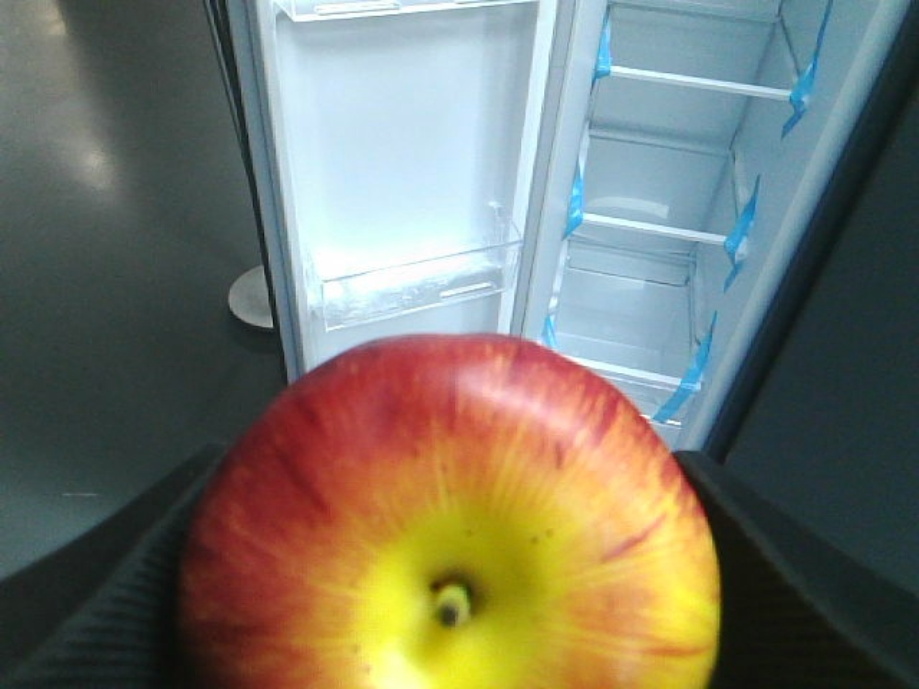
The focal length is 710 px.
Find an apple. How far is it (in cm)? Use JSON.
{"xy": [451, 510], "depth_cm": 8.5}
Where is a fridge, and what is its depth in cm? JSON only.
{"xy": [636, 137], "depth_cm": 143.5}
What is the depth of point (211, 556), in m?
0.085
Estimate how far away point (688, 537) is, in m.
0.088
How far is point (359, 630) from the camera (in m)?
0.080
